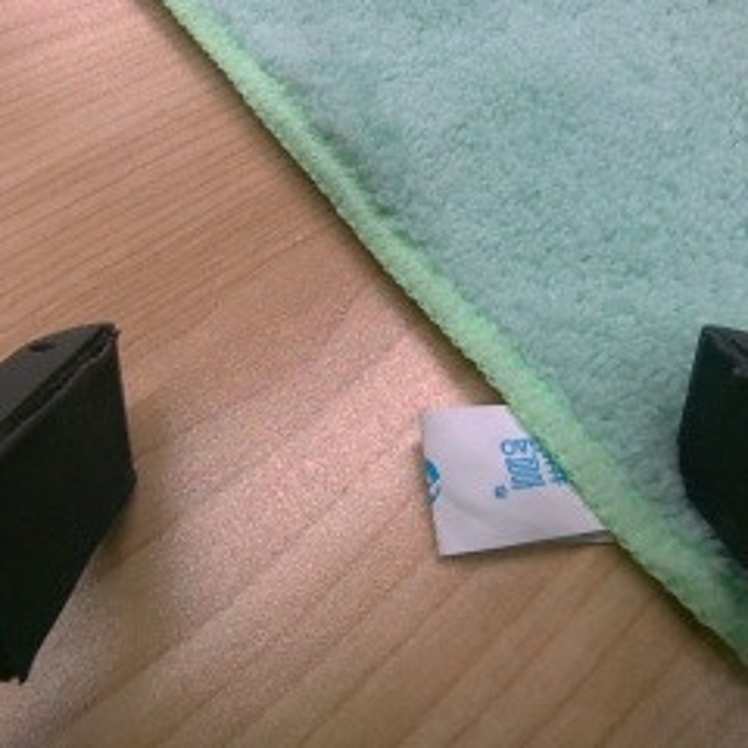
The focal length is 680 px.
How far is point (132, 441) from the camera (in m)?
0.102
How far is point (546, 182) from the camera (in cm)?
12.4
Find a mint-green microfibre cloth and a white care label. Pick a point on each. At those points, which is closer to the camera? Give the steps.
Mint-green microfibre cloth: at (621, 172), depth ≈ 12.5 cm
White care label: at (506, 503), depth ≈ 9.9 cm
Comparison: 9.9 < 12.5
Closer to the camera: white care label
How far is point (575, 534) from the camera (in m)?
0.097
